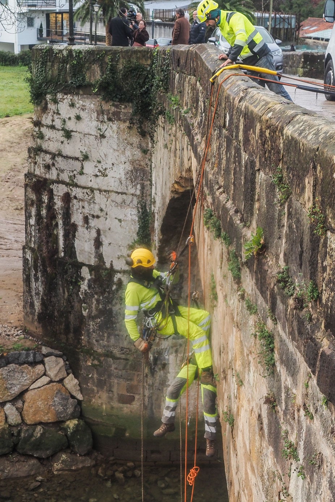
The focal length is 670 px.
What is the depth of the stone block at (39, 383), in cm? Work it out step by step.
Edges: (28, 389), (50, 378)
Actual span ≈ 42.5 cm
Apparent span = √((50 - 28)² + (389 - 378)²) = 25 px
Depth = focal length · actual span / apparent span = 670 · 42.5 / 25 = 1139.0 cm
